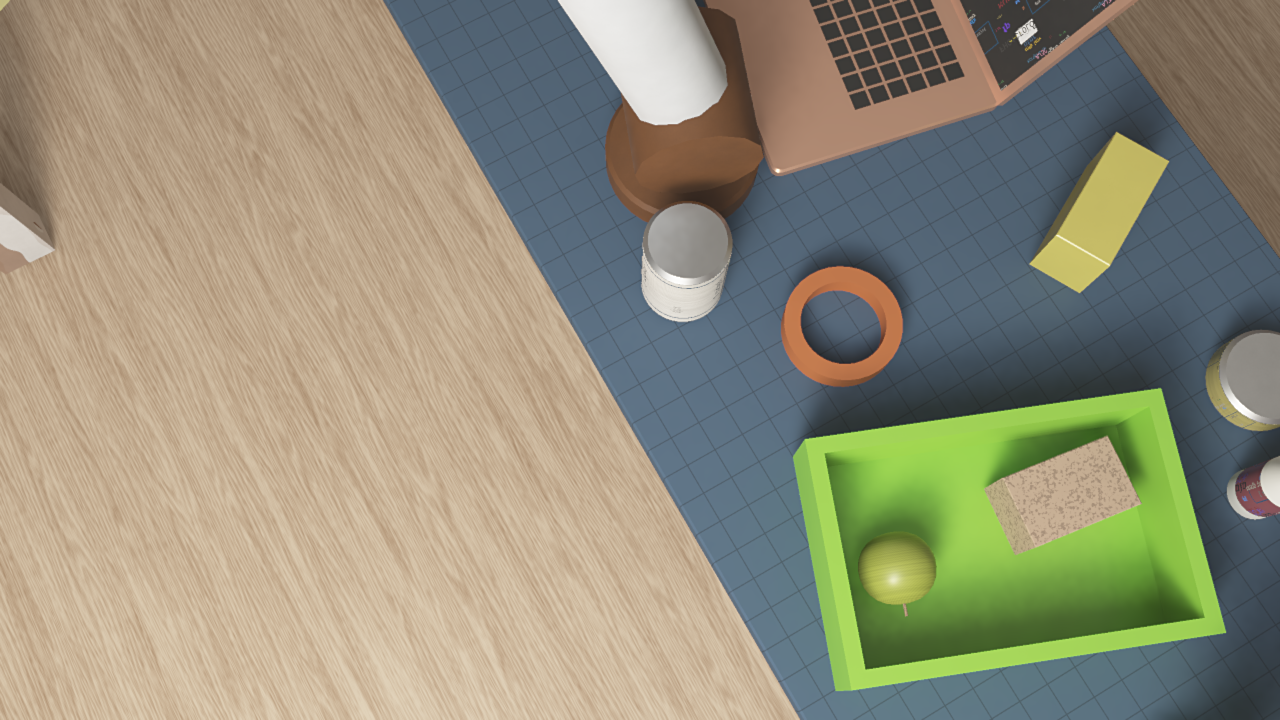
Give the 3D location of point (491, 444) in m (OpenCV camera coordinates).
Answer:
(-0.215, 0.122, 1.793)

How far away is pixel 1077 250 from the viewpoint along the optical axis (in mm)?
1062

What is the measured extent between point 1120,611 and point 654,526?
81.6 cm

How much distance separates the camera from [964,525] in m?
1.064

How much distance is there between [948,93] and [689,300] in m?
0.338

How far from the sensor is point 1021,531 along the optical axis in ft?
3.352

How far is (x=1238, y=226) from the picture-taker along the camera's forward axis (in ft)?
3.752

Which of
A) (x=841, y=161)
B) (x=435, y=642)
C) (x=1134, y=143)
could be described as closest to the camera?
(x=1134, y=143)

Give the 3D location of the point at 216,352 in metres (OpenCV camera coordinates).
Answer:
(-0.625, -0.011, 1.825)

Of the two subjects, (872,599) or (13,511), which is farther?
(13,511)

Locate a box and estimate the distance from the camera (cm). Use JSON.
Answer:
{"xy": [1061, 495], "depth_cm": 101.4}

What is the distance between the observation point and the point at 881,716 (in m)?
1.024

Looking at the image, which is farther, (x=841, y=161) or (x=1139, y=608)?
(x=841, y=161)

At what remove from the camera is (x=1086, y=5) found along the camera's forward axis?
106.8cm

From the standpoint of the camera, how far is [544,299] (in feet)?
6.079

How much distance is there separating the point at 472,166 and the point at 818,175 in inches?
34.51

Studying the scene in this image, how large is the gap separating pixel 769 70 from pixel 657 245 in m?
0.259

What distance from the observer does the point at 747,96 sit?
3.326 feet
